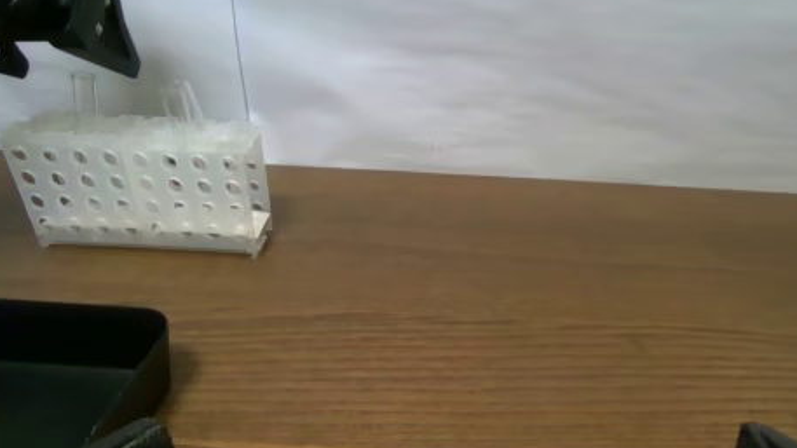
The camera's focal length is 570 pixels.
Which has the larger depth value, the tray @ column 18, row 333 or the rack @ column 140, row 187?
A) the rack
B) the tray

A) the rack

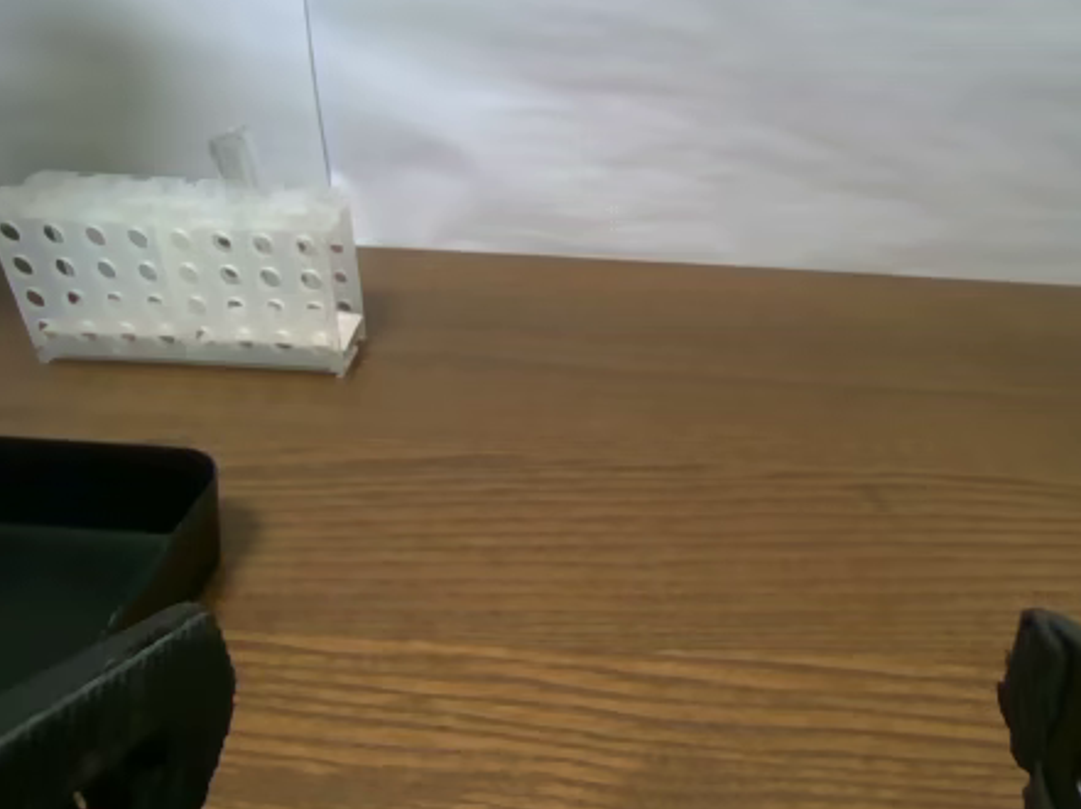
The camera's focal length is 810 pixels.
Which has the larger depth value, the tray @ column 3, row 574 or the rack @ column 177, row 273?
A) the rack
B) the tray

A) the rack

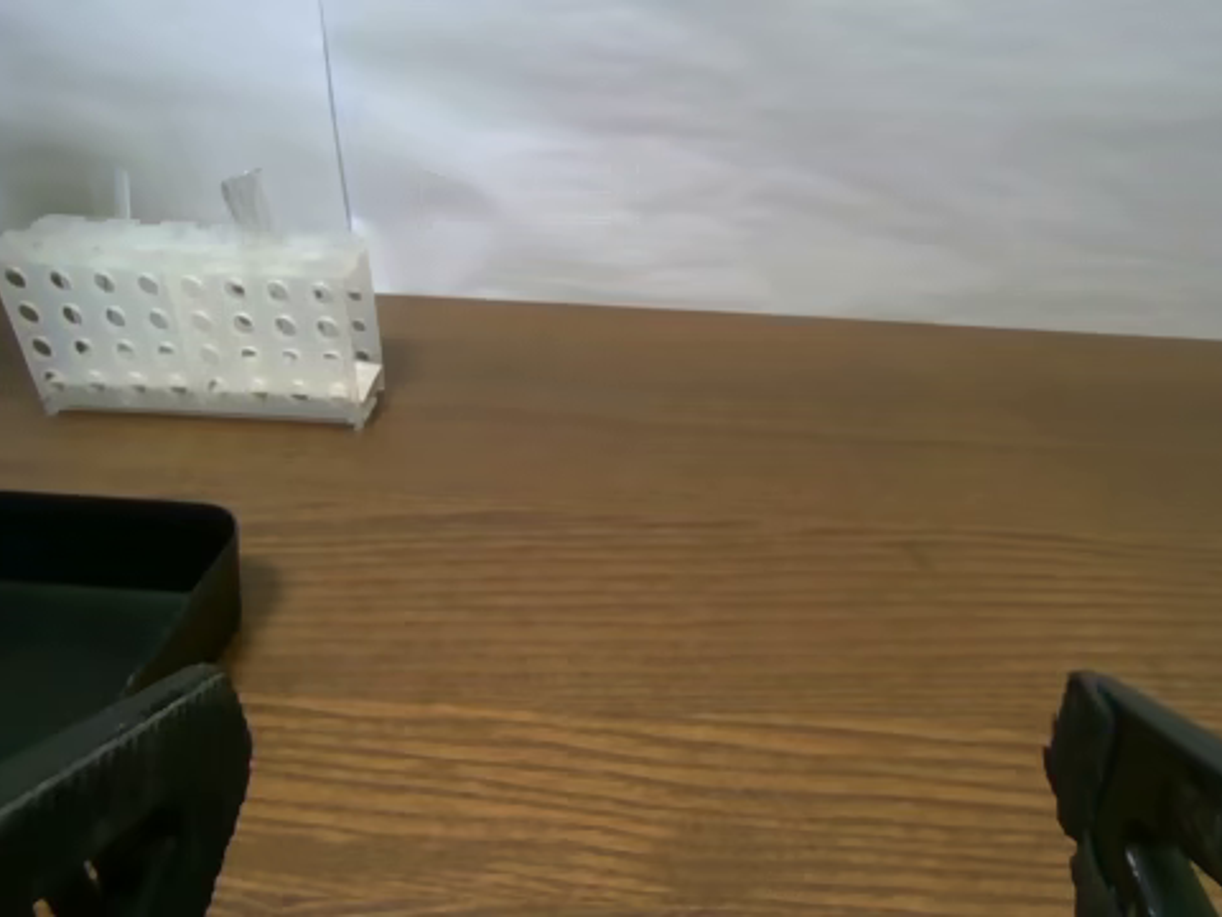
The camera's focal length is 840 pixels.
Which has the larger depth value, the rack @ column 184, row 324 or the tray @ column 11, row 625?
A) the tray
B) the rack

B) the rack

